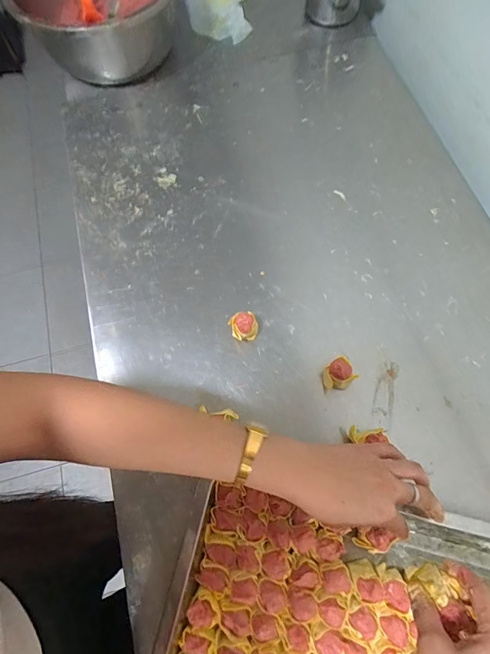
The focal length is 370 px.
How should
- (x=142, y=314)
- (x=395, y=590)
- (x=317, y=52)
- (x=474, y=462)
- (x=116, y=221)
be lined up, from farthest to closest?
1. (x=317, y=52)
2. (x=116, y=221)
3. (x=142, y=314)
4. (x=474, y=462)
5. (x=395, y=590)

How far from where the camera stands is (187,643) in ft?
1.164

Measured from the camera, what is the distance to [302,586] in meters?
0.369

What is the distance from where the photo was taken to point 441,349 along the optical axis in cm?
47.8

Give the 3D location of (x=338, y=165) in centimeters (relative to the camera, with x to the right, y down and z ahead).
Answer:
(15.0, -25.9, 58.6)

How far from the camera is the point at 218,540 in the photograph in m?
0.385

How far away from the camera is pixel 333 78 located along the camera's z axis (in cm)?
65.1

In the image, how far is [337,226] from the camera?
0.550 meters

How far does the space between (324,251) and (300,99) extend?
30.3 cm

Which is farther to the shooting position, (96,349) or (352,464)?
(96,349)

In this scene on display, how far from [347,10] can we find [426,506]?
0.817 m

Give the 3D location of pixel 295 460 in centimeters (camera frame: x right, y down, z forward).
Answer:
(4.2, 11.3, 30.8)

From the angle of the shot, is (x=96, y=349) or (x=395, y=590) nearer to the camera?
(x=395, y=590)

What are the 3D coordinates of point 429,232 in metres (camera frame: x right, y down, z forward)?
(0.273, -0.139, 0.540)

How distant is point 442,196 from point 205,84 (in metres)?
0.444

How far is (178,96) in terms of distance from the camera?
25.11 inches

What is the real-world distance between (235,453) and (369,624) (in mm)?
233

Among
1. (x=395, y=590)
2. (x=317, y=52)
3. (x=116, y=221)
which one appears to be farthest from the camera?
(x=317, y=52)

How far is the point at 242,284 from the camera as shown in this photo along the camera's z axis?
52.2cm

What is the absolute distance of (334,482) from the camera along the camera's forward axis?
30.8 centimetres

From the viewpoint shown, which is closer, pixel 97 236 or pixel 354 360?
pixel 354 360

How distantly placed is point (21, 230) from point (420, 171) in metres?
1.557

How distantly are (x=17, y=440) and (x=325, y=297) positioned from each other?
39.4cm
